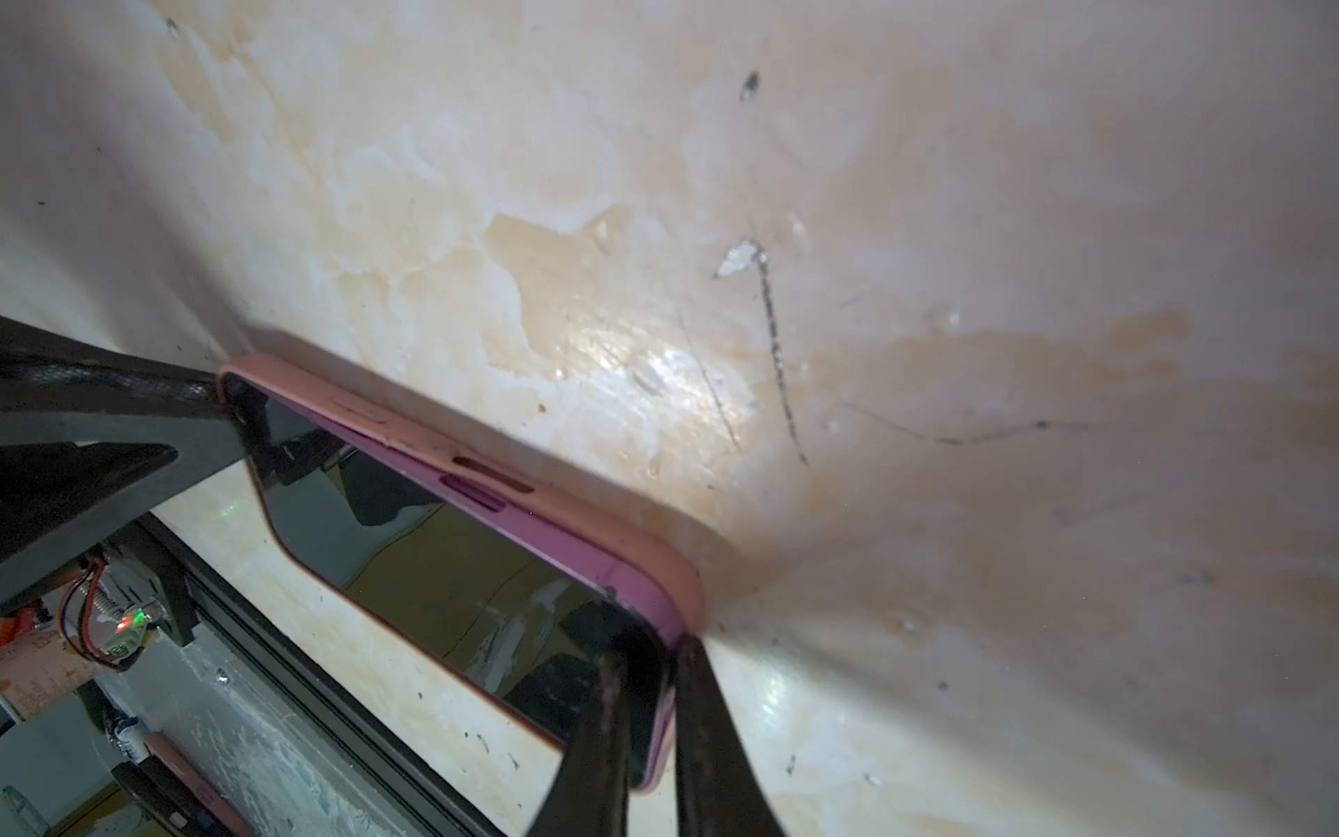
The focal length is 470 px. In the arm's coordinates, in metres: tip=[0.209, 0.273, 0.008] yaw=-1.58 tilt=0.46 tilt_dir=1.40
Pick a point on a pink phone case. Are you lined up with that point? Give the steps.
Pink phone case: at (653, 572)
Going straight down, the gripper lands at: (643, 666)
Error right in the image ≈ -0.001 m
Error up in the image ≈ 0.018 m
Image right, in the arm's axes = (cos(yaw), sin(yaw)) = (cos(-1.58), sin(-1.58)) = (-0.009, -1.000)
Image up, in the arm's axes = (-sin(yaw), cos(yaw)) = (1.000, -0.009)
Move = error right × image right + error up × image up = -0.001 × (-0.009, -1.000) + 0.018 × (1.000, -0.009) = (0.018, 0.001) m
Goal = tip + move = (0.209, 0.273) + (0.018, 0.001) = (0.227, 0.274) m
Length of the move = √(0.018² + 0.001²) = 0.018 m
Lined up (within 0.02 m)? 0.018 < 0.02, so yes
